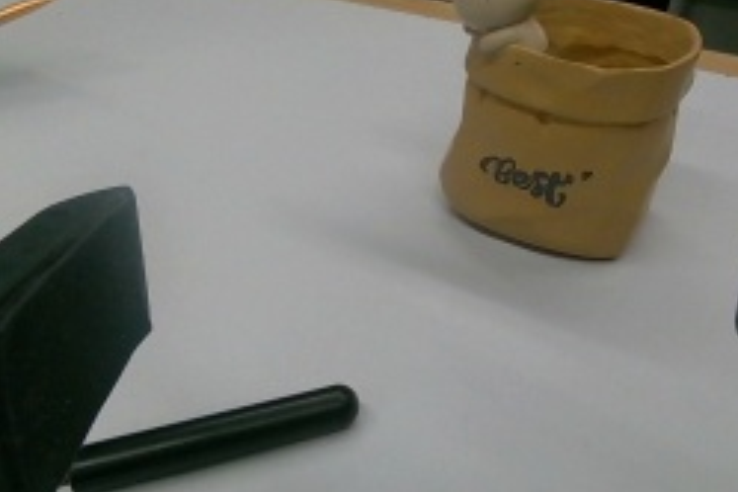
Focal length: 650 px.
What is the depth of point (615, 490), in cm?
16.3
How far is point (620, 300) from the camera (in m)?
0.221
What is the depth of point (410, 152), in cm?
30.5
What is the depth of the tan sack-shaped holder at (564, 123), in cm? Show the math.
Physical size ~ 7.2 cm
Edges: (466, 73), (673, 136)
Size in pixels = sqrt((673 - 466)**2 + (136 - 73)**2) = 216 px
Depth = focal length * physical size / size in pixels = 650 * 7.2 / 216 = 21.7 cm
